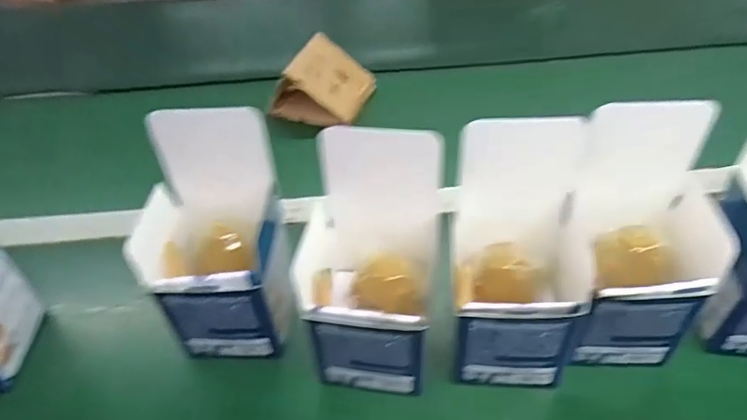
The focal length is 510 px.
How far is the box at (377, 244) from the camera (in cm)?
36.8
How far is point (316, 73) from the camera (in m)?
0.621
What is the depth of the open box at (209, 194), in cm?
38.6
